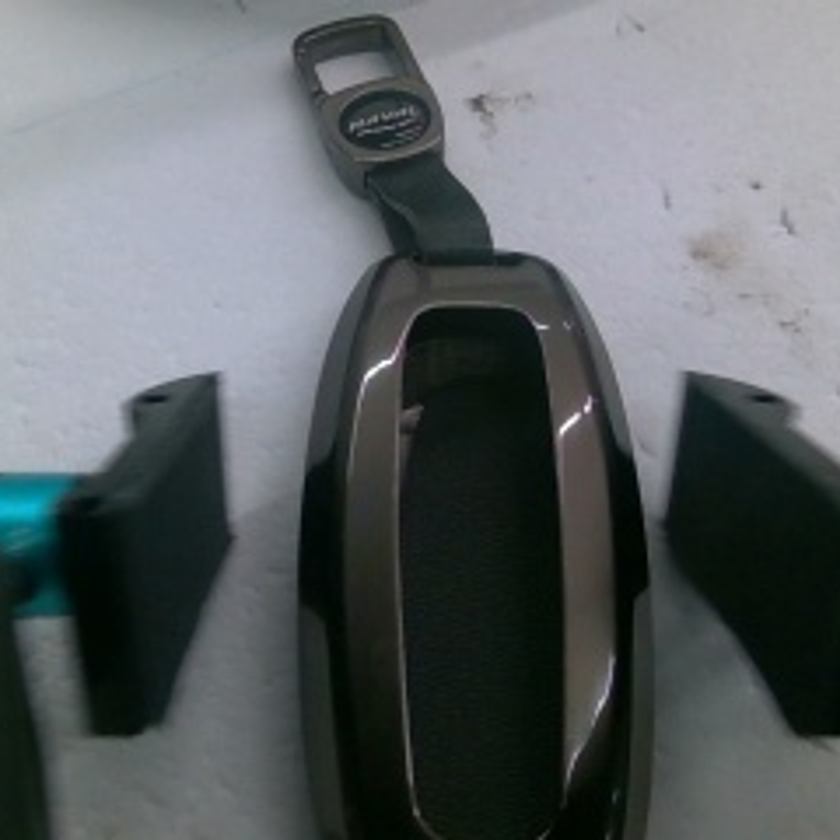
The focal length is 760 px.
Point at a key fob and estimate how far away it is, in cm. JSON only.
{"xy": [474, 540], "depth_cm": 8.5}
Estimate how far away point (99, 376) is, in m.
0.118
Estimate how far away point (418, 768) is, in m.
0.076
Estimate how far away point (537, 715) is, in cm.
7.7
